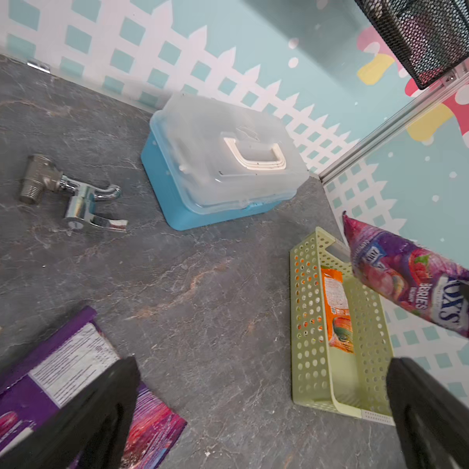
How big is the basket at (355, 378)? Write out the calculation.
Actual size ~ 30.0 cm
Edges: (340, 242), (343, 414)
Apparent size = sqrt((343 - 340)**2 + (414 - 242)**2) = 172 px
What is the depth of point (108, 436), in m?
0.08
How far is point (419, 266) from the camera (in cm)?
26.5
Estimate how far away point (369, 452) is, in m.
0.46
